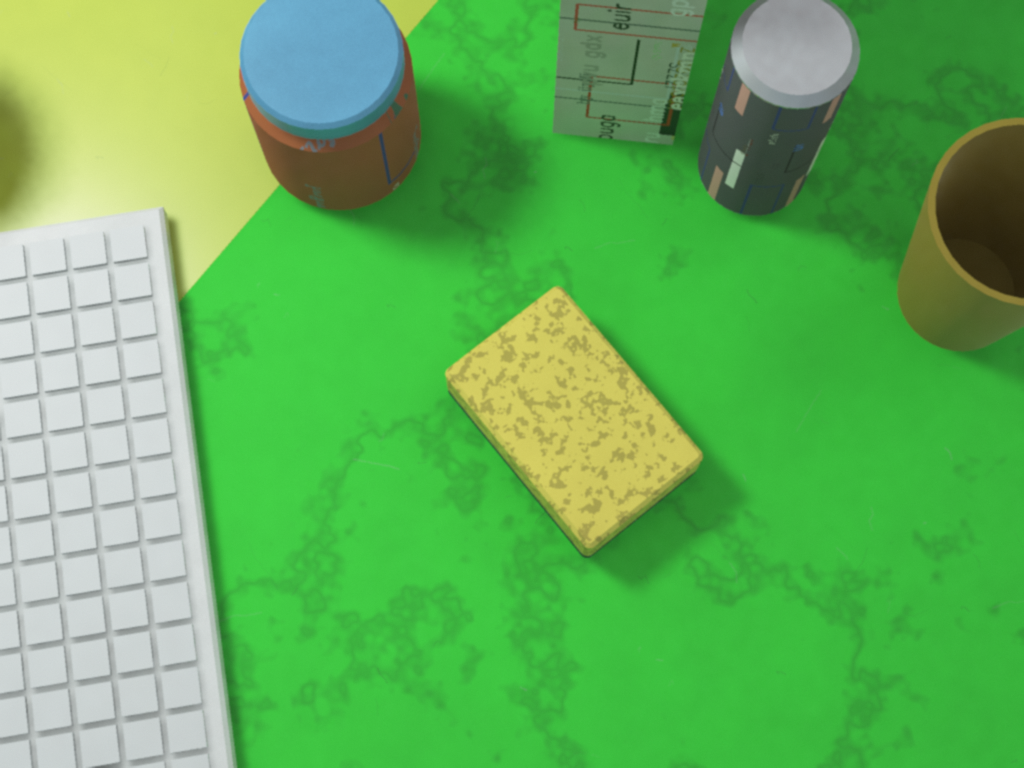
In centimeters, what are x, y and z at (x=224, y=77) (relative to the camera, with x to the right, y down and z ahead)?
(-14.2, -15.1, 82.2)

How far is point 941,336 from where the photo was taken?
0.768m

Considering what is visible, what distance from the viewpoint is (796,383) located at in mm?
783

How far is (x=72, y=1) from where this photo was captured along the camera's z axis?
2.730ft

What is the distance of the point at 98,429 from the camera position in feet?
2.492

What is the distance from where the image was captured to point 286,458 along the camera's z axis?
30.47 inches

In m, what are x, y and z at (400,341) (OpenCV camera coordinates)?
(-0.053, -0.020, 0.788)

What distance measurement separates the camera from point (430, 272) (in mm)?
797

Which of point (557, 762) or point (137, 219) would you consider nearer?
point (557, 762)

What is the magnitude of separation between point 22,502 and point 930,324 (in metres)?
0.420

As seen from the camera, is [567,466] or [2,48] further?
[2,48]

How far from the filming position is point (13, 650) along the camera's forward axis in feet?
2.419

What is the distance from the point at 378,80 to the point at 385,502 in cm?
19.3

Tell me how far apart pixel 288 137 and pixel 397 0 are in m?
0.140

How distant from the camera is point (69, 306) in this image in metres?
0.774

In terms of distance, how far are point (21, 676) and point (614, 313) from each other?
1.036ft

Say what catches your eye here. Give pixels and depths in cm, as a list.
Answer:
- cup [975, 241]: 79.6 cm
- can [776, 102]: 67.8 cm
